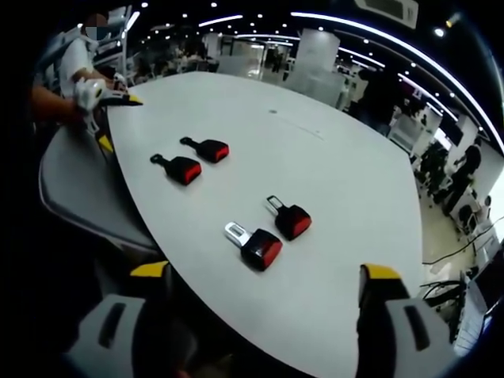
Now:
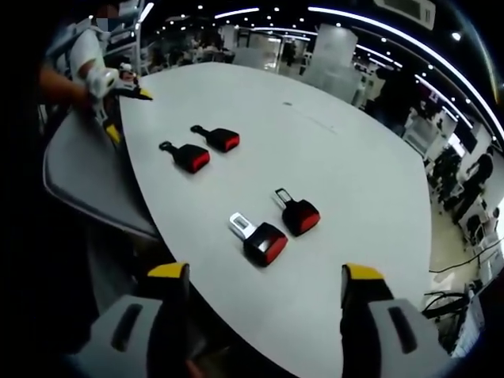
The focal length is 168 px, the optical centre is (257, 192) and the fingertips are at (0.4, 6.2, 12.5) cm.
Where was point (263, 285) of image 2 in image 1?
[262, 288]
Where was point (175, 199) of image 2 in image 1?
[170, 211]
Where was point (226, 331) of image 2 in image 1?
[227, 334]
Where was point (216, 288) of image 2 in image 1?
[218, 294]
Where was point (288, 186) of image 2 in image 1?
[278, 193]
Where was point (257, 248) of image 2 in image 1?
[255, 253]
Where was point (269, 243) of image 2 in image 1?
[265, 248]
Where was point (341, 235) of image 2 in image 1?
[333, 237]
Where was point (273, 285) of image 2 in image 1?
[270, 288]
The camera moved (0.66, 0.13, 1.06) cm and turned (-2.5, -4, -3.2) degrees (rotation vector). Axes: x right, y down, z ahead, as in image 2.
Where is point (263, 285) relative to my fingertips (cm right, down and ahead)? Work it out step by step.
Match in image 1: (262, 288)
Lens distortion: too large to triangulate
Depth ≈ 20.0 cm
Right of the camera ≈ 0.9 cm
Down from the camera ≈ 12.6 cm
Offset = (right, down, depth) − fingertips = (0.9, 12.6, 20.0) − (0.4, 6.2, 12.5) = (0.5, 6.4, 7.5) cm
Between the fingers? no
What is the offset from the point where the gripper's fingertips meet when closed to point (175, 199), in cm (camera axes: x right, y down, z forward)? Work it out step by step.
Match in image 1: (170, 211)
Lens distortion: small
Corrected for the turn = (170, 211) rotated by (2.5, 4, 3.2) degrees = (184, 199)
Parallax in x = 184 − 175 = 9 px, too small to triangulate
Depth ≈ 27.0 cm
Right of the camera ≈ -14.3 cm
Down from the camera ≈ 1.3 cm
Offset = (right, down, depth) − fingertips = (-14.3, 1.3, 27.0) − (0.4, 6.2, 12.5) = (-14.7, -4.9, 14.5) cm
Between the fingers? no
